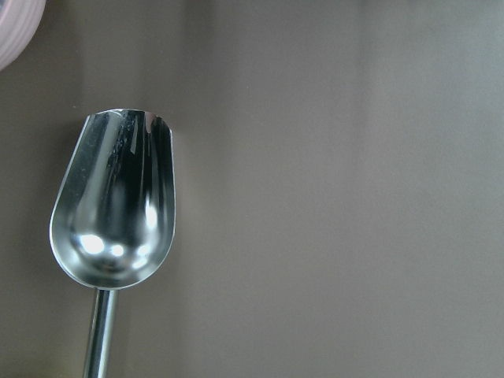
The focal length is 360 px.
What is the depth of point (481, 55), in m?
0.321
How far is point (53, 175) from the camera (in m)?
0.314
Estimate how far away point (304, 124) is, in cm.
32.0
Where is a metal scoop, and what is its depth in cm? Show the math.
Position in the image: (113, 220)
Opposite edges: (50, 224), (163, 259)
Size in the image = sqrt((163 - 50)^2 + (259 - 224)^2) = 118 px
Physical size: about 9.0 cm
Depth = focal length * physical size / size in the image = 360 * 9.0 / 118 = 27.5 cm
